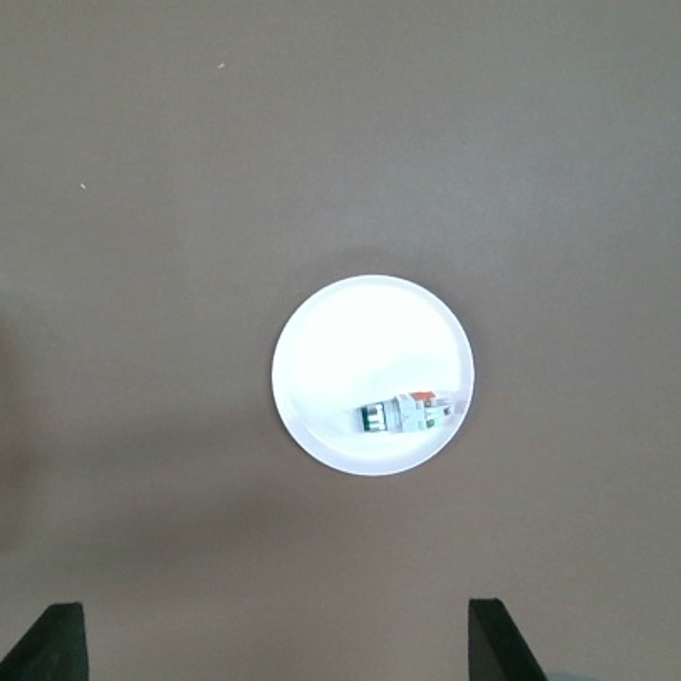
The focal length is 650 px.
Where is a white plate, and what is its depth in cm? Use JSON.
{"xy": [371, 339], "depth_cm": 60.2}
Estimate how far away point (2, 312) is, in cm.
61.3
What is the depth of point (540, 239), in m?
0.593
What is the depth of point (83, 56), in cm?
58.5
